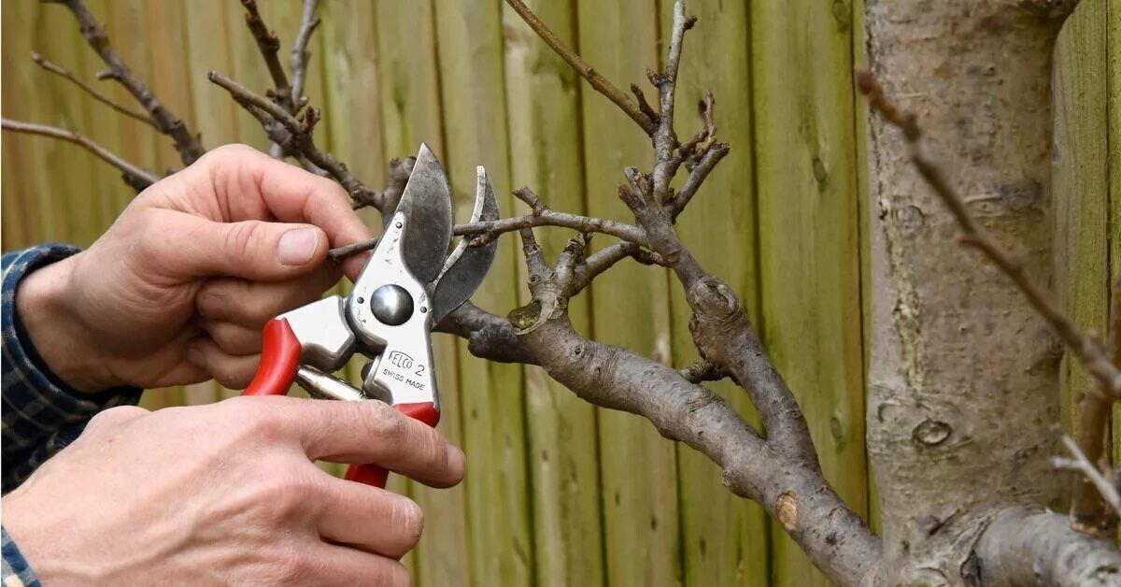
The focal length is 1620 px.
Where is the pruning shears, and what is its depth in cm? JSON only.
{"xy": [387, 310], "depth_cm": 66.7}
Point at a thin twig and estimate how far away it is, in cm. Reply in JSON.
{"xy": [550, 221], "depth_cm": 61.9}
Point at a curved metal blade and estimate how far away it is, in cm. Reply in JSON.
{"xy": [466, 256], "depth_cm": 68.8}
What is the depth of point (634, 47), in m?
0.889
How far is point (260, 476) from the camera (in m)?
0.584
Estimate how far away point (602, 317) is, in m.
0.951
